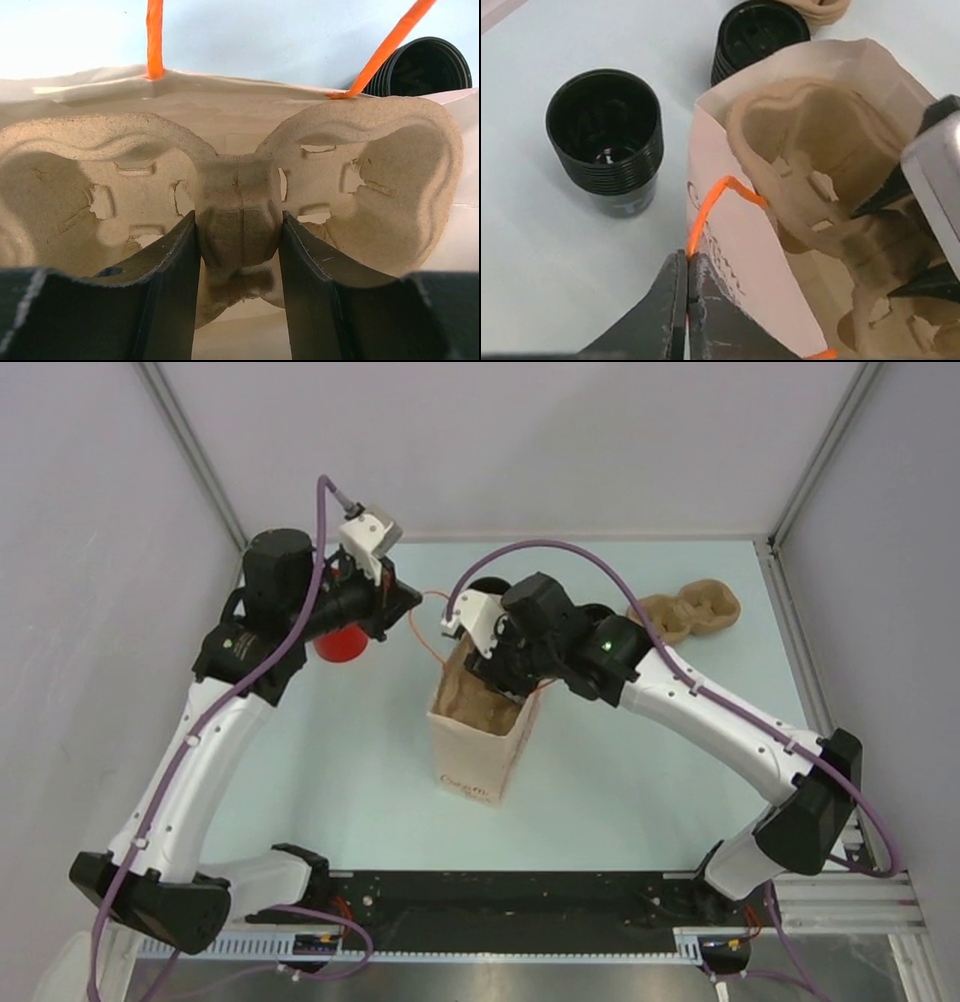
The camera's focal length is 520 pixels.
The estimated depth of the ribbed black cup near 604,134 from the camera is 0.46 meters.
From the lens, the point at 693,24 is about 0.63 meters away.
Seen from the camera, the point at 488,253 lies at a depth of 0.49 meters.
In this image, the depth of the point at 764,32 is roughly 0.54 meters.
